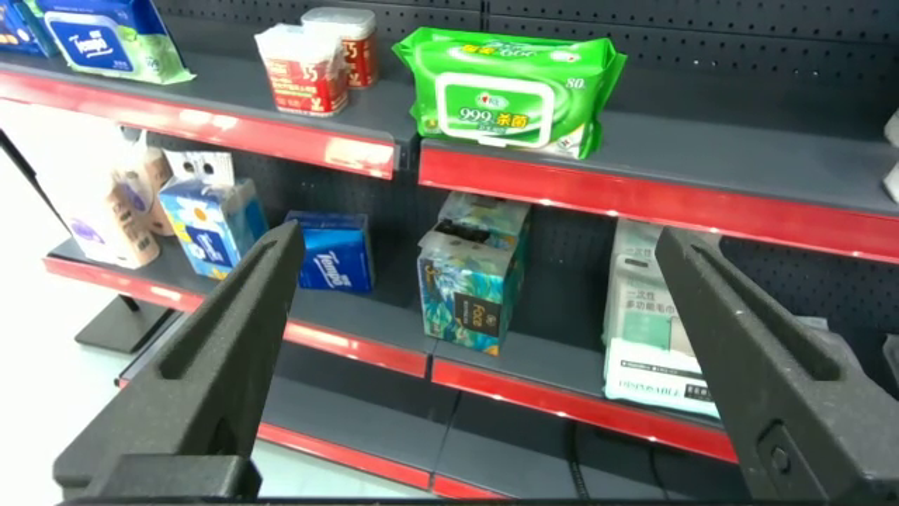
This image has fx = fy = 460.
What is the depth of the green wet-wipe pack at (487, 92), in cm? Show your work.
Physical size ~ 18.2 cm
Edges: (415, 88), (607, 100)
Size in pixels = sqrt((607 - 415)**2 + (100 - 88)**2) = 192 px
Depth = focal length * physical size / size in pixels = 460 * 18.2 / 192 = 43.6 cm
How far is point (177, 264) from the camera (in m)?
0.87
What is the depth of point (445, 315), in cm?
71.7
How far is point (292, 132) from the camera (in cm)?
51.5
